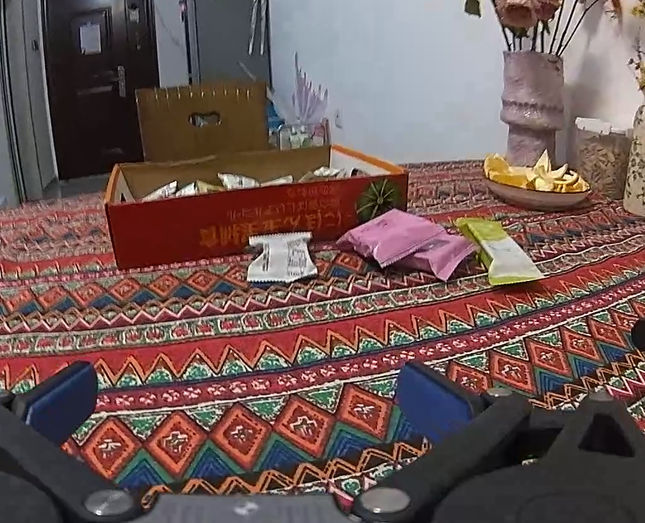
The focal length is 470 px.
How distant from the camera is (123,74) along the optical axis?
4218mm

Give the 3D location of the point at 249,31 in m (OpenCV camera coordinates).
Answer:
(-0.459, -1.579, 2.940)

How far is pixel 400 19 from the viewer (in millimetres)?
1443

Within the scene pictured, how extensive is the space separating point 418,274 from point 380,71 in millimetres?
1427

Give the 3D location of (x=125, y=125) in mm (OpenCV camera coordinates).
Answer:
(-1998, -1409, 4405)

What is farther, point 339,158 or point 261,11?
point 261,11

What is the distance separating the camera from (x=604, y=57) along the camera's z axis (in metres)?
0.735

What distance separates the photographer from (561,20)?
30.04 inches

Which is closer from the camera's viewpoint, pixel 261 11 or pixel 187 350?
pixel 187 350

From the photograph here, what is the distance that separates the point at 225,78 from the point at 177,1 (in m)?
1.968

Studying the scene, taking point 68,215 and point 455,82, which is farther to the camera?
point 455,82

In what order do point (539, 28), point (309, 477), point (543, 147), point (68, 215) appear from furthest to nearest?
point (543, 147), point (539, 28), point (68, 215), point (309, 477)

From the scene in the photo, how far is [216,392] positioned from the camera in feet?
0.898

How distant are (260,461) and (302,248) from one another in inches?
9.79

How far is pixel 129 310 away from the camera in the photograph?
0.365 meters

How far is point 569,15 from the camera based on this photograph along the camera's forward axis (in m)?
0.748

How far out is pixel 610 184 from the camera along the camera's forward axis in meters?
0.694

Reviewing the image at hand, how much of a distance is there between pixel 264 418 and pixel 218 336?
98 mm

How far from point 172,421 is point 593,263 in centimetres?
44.1

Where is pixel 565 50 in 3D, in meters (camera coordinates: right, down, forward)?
(0.528, -0.428, 0.825)

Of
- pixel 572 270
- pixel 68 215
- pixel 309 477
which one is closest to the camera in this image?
pixel 309 477

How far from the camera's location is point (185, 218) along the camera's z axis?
0.445 meters

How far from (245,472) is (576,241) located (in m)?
0.470
